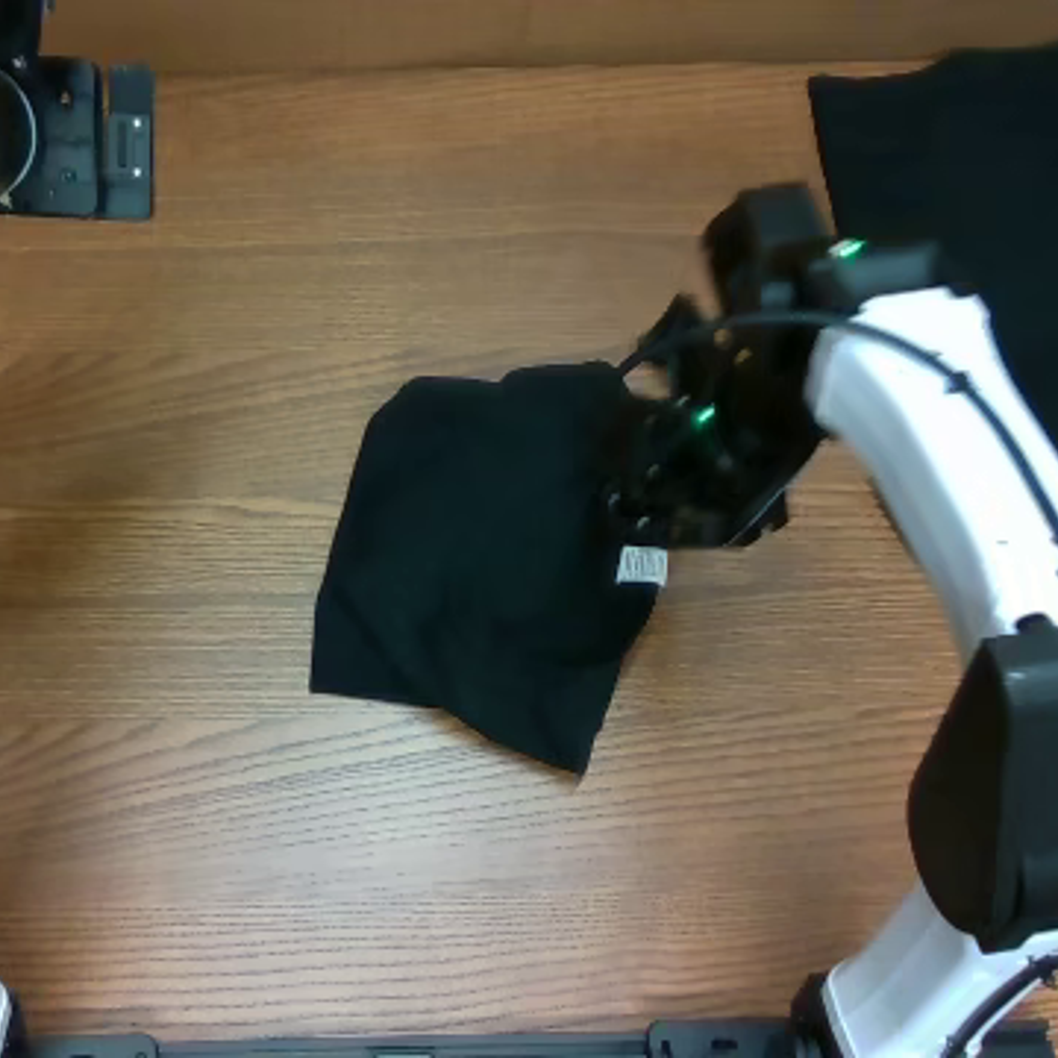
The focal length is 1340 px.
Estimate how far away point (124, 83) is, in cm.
60.2
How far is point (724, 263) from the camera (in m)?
0.71
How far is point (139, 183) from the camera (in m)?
0.60
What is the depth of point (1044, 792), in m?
0.46
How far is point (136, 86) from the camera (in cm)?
60.2
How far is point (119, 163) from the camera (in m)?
0.60
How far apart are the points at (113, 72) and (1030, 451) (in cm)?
41.5
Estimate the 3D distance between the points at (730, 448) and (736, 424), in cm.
1.3
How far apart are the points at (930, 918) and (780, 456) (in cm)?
24.7
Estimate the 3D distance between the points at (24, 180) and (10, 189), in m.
0.01
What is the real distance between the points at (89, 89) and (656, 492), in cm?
36.1
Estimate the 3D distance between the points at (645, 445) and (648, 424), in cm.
1.5
